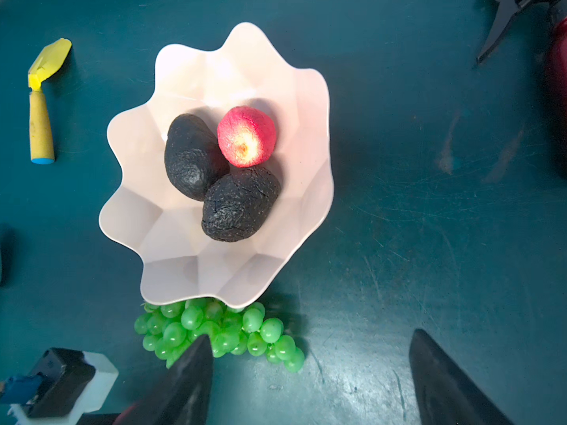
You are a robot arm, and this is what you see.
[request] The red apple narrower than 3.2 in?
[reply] Yes
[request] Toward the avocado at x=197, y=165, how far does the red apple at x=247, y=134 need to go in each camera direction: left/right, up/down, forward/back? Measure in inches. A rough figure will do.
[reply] 2 in to the left, 1 in down, 0 in forward
